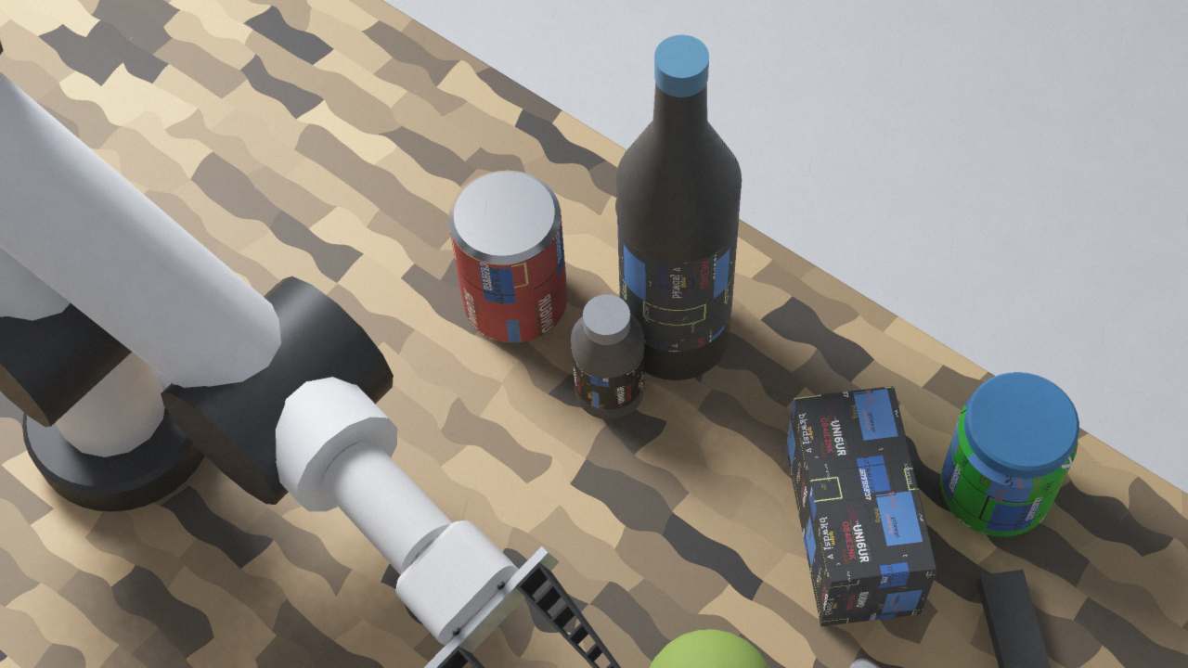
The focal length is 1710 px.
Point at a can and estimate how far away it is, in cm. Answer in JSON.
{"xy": [510, 255], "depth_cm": 110.2}
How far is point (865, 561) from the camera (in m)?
1.027
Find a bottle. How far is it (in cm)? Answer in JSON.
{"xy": [608, 358], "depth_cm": 109.9}
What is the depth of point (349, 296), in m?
1.219
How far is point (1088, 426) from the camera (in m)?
1.953
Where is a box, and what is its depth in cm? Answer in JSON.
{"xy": [858, 507], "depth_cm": 104.5}
